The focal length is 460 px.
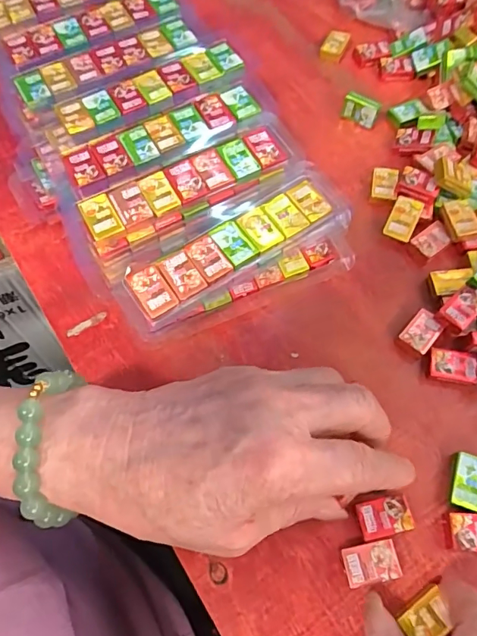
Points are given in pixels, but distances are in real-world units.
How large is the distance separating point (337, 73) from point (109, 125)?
0.628 ft

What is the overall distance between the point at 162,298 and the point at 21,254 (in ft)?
0.37

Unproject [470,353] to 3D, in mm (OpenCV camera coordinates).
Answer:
(128, 20, 256)

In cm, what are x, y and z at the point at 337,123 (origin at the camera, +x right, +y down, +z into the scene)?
(7.3, -14.2, 34.2)

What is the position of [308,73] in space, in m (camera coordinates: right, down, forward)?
(0.054, -0.190, 0.364)

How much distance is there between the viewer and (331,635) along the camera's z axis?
0.20 m

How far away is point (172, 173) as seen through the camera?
0.855 ft

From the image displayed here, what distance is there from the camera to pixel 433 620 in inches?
7.94

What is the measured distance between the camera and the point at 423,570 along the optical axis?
0.710 feet

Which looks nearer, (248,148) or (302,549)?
(302,549)

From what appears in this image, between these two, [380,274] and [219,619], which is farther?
[380,274]

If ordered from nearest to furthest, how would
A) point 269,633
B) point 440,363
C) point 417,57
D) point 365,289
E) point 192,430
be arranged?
point 192,430
point 269,633
point 440,363
point 365,289
point 417,57

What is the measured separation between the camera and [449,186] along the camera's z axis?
0.29 meters

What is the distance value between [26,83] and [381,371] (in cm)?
27.9

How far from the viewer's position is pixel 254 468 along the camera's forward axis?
16.8 cm

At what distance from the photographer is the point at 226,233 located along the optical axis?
0.25 meters

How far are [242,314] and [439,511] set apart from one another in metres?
0.14

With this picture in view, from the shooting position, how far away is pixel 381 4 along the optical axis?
0.38 metres

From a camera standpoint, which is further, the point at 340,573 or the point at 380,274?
the point at 380,274

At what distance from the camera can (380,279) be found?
0.934 ft

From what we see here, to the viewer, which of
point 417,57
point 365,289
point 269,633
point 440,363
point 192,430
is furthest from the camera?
point 417,57

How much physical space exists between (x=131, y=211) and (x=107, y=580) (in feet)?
0.76

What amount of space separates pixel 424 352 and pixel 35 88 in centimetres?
28.2
